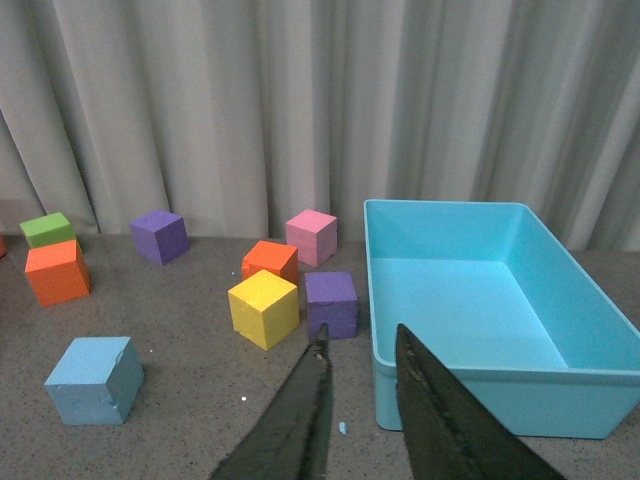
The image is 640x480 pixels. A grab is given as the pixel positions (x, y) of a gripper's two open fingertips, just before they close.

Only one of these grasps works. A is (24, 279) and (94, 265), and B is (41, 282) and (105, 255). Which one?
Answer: A

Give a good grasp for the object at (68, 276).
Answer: [[26, 281], [92, 264]]

